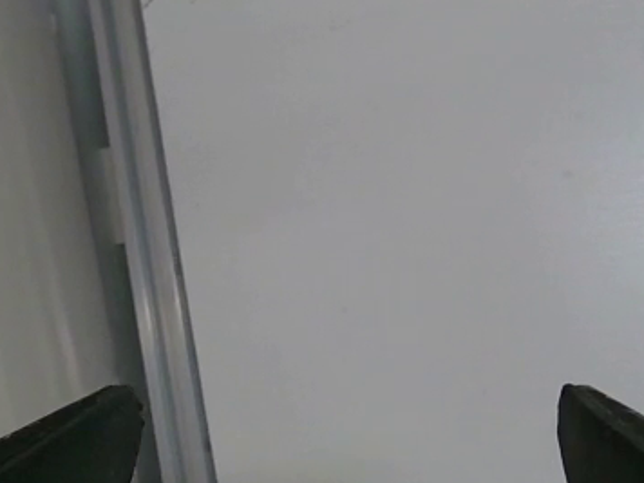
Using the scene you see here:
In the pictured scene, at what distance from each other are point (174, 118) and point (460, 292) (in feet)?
0.713

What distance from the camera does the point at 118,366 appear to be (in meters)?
0.524

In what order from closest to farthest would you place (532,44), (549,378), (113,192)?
(549,378), (532,44), (113,192)

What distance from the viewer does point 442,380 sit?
1.352 feet

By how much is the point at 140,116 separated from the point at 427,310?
23.9cm

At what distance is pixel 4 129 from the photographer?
0.486 meters

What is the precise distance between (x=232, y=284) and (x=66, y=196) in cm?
15.9

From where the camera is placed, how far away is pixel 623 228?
1.296 ft

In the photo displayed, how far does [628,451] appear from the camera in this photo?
0.340ft

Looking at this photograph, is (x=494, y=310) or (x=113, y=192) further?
(x=113, y=192)

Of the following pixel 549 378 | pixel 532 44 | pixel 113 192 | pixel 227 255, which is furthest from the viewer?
pixel 113 192

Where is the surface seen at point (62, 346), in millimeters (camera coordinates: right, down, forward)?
(-175, 71, 484)

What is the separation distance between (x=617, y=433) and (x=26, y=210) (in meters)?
0.450

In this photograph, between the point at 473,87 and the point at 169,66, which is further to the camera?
the point at 169,66

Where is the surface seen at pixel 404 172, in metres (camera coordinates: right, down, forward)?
(0.050, -0.041, 0.434)

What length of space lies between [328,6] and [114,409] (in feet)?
1.211

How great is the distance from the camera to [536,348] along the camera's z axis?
400 millimetres

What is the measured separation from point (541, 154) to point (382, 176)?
0.311ft

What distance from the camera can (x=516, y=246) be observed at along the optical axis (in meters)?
0.410

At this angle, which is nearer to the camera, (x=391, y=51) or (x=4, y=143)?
(x=391, y=51)

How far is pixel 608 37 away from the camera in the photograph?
41.1cm

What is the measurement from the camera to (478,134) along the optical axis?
1.391ft

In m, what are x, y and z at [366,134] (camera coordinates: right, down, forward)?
(0.028, -0.064, 0.443)
